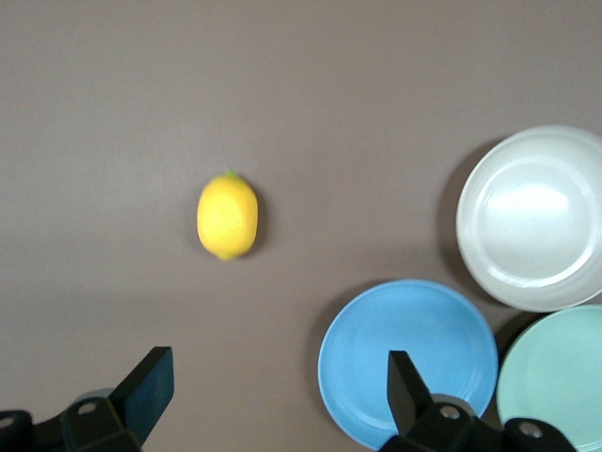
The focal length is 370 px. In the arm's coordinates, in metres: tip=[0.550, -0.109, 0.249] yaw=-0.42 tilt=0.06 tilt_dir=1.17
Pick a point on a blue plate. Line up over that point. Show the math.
Blue plate: pixel (406, 325)
Spot straight below the gripper: (295, 278)
Error right in the picture: about 0.127 m
Error up in the picture: about -0.055 m
Picture right, in the arm's axes = (cos(yaw), sin(yaw)) = (cos(-0.42), sin(-0.42)) = (0.913, -0.408)
Picture up, in the arm's axes = (-sin(yaw), cos(yaw)) = (0.408, 0.913)
Move = error right * picture right + error up * picture up = 0.127 * (0.913, -0.408) + (-0.055) * (0.408, 0.913) = (0.094, -0.102) m
New position = tip + move = (0.550, -0.109) + (0.094, -0.102) = (0.644, -0.211) m
Distance to move = sqrt(0.094^2 + (-0.102)^2) = 0.139 m
Lined up to begin with (within 0.02 m)? 0.139 >= 0.02, so no
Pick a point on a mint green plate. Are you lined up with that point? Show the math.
Mint green plate: pixel (556, 377)
Spot straight below the gripper: (295, 278)
Error right in the picture: about 0.300 m
Error up in the picture: about -0.119 m
Picture right, in the arm's axes = (cos(yaw), sin(yaw)) = (cos(-0.42), sin(-0.42)) = (0.913, -0.408)
Picture up, in the arm's axes = (-sin(yaw), cos(yaw)) = (0.408, 0.913)
Move = error right * picture right + error up * picture up = 0.300 * (0.913, -0.408) + (-0.119) * (0.408, 0.913) = (0.225, -0.231) m
New position = tip + move = (0.550, -0.109) + (0.225, -0.231) = (0.775, -0.340) m
Distance to move = sqrt(0.225^2 + (-0.231)^2) = 0.322 m
Lined up (within 0.02 m)? 0.322 >= 0.02, so no
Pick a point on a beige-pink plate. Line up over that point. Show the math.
Beige-pink plate: pixel (532, 218)
Spot straight below the gripper: (295, 278)
Error right in the picture: about 0.270 m
Error up in the picture: about 0.064 m
Picture right, in the arm's axes = (cos(yaw), sin(yaw)) = (cos(-0.42), sin(-0.42)) = (0.913, -0.408)
Picture up, in the arm's axes = (-sin(yaw), cos(yaw)) = (0.408, 0.913)
Move = error right * picture right + error up * picture up = 0.270 * (0.913, -0.408) + 0.064 * (0.408, 0.913) = (0.273, -0.052) m
New position = tip + move = (0.550, -0.109) + (0.273, -0.052) = (0.823, -0.161) m
Distance to move = sqrt(0.273^2 + (-0.052)^2) = 0.278 m
Lined up to begin with (within 0.02 m)? 0.278 >= 0.02, so no
